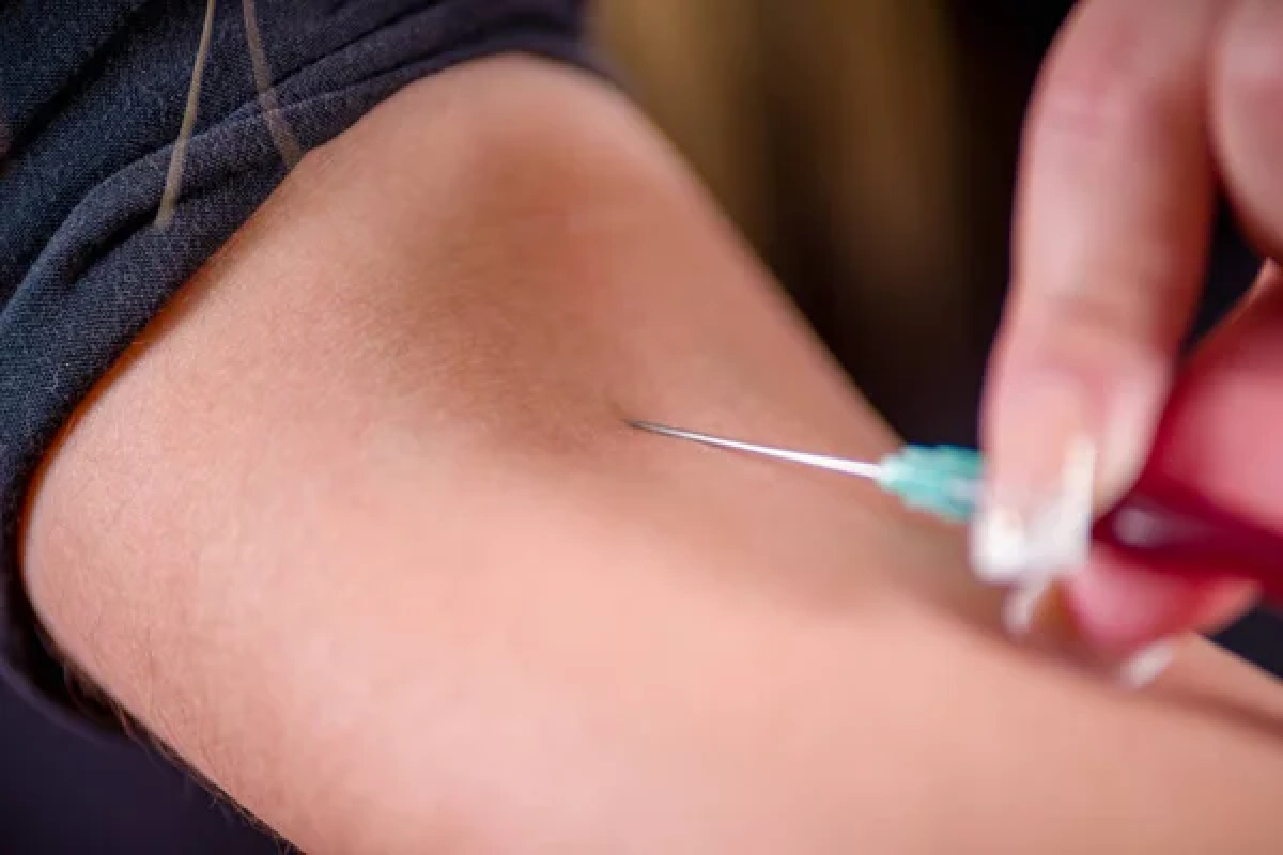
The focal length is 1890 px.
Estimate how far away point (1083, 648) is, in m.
0.200
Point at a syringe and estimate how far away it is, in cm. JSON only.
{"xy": [892, 473], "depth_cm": 19.7}
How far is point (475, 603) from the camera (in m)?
0.193
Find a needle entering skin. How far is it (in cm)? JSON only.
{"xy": [770, 452], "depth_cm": 21.1}
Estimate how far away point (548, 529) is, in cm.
19.7
